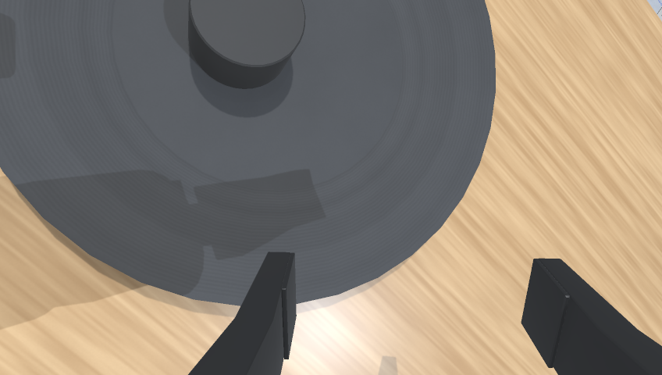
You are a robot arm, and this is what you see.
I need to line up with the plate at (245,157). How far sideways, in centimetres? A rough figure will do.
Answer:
From here, 7 cm to the left.
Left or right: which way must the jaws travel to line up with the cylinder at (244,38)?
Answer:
Should be left.
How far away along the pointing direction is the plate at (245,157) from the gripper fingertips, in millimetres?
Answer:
96 mm.
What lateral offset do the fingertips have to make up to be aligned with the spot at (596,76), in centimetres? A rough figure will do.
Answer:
Roughly 16 cm to the right.
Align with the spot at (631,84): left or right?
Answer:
The spot at (631,84)? right.
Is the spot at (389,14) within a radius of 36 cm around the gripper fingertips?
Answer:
Yes
